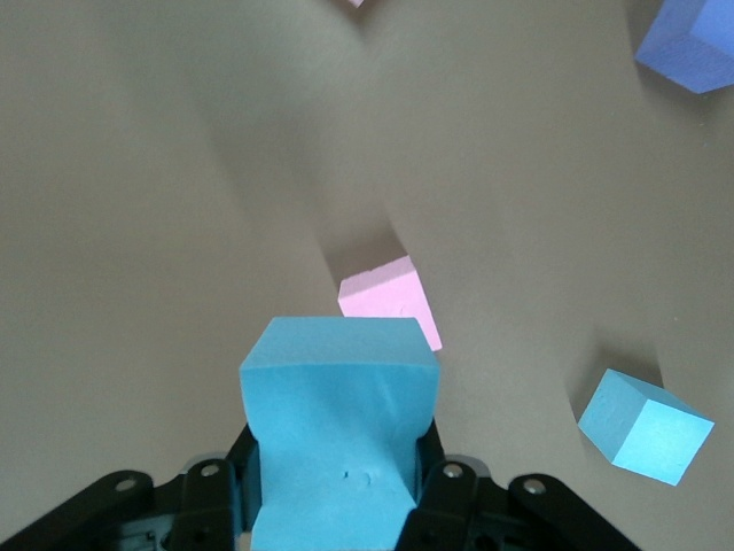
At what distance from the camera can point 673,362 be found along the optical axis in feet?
1.30

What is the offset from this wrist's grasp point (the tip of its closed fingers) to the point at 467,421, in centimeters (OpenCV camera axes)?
(9.9, 6.7, 24.3)

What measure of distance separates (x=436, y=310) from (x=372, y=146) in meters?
0.15

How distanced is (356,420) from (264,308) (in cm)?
26.7

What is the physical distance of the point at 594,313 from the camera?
15.17 inches

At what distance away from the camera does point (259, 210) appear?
362mm

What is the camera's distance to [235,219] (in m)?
0.36

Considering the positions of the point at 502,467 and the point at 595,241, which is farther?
the point at 502,467

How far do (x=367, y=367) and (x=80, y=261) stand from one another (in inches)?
13.60

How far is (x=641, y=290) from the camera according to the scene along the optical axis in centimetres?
38.1

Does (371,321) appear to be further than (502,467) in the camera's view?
No

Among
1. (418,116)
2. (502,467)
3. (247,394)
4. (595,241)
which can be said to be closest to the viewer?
(247,394)

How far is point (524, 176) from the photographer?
35.9cm

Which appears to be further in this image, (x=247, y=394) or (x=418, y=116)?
(x=418, y=116)

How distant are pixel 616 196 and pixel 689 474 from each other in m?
0.28

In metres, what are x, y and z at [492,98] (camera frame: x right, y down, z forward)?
(0.095, -0.142, 0.346)

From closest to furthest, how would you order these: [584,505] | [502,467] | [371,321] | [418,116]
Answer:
[584,505] < [371,321] < [418,116] < [502,467]

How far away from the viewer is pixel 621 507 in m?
0.43

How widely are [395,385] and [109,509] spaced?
0.07m

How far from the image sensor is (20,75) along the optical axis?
1.108 feet

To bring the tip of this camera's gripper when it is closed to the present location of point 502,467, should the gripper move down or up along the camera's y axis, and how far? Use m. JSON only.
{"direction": "down", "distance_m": 0.115}

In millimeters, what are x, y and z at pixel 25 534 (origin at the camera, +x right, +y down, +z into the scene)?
(-71, 52, 91)

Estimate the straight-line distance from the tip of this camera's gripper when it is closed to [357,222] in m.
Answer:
0.23

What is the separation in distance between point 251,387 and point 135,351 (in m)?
0.32

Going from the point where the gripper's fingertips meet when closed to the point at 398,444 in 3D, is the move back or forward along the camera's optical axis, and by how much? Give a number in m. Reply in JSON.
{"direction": "back", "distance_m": 0.033}

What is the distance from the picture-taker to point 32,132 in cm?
34.7

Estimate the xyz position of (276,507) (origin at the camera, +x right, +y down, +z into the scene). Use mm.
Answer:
(-28, 68, 131)
